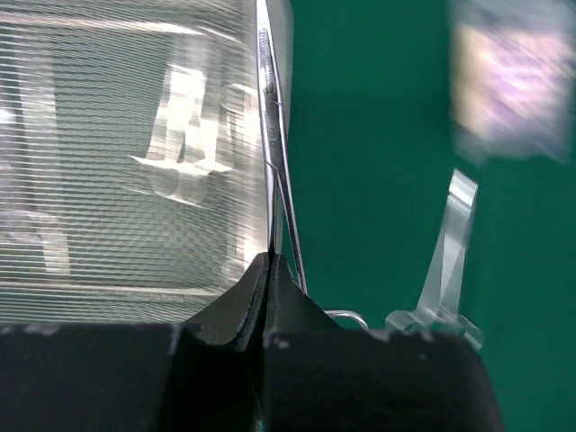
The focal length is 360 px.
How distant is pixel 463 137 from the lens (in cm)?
27.8

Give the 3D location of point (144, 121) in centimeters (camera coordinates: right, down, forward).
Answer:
(-10.8, -7.5, 26.8)

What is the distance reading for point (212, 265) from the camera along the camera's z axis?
0.30 metres

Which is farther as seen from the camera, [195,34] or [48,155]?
[48,155]

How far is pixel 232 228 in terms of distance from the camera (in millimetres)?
292

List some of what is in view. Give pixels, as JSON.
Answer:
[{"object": "steel clamp", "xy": [270, 134]}]

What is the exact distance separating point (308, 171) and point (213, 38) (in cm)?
12.0

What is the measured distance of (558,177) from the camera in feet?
0.95

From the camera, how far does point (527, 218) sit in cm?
29.8

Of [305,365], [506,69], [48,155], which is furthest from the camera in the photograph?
[48,155]

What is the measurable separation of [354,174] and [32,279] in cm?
28.8

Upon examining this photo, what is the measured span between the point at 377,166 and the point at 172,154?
0.533 feet

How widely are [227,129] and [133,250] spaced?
0.13 m

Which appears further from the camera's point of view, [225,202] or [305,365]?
[225,202]

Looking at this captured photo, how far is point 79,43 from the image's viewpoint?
0.25 metres

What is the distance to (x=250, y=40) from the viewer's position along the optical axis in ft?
0.84

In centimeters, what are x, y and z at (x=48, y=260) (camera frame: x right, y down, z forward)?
(-20.2, 3.4, 29.8)

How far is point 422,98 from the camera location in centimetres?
27.1
